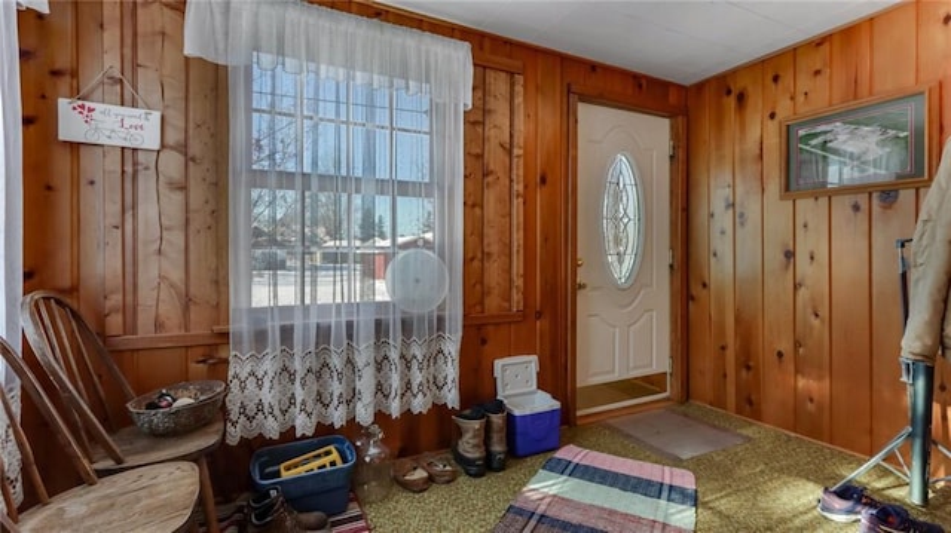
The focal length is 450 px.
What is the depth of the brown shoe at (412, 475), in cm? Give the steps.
Edge pixels: (393, 475), (430, 475)
Actual size across the line of sight: about 17.0 cm
Size in the image = 430 - 393 = 37 px
Distance = focal length * actual size / size in the image = 450 * 17.0 / 37 = 206.8 cm
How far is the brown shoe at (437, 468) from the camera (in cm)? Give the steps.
Edge pixels: (431, 453), (450, 483)
Actual size across the line of sight: about 16.4 cm
Size in the image = sqrt((450 - 431)^2 + (483 - 453)^2) = 36 px
Distance = focal length * actual size / size in the image = 450 * 16.4 / 36 = 205.0 cm
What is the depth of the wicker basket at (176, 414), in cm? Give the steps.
Edge pixels: (134, 423), (227, 391)
Actual size across the line of sight: about 33.2 cm
Size in the image = sqrt((227 - 134)^2 + (423 - 391)^2) = 98 px
Distance = focal length * actual size / size in the image = 450 * 33.2 / 98 = 152.4 cm
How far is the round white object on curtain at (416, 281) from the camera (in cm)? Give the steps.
Edge pixels: (416, 248), (416, 314)
Actual size across the line of sight: about 30.9 cm
Size in the image = 314 - 248 = 66 px
Distance = focal length * actual size / size in the image = 450 * 30.9 / 66 = 210.7 cm
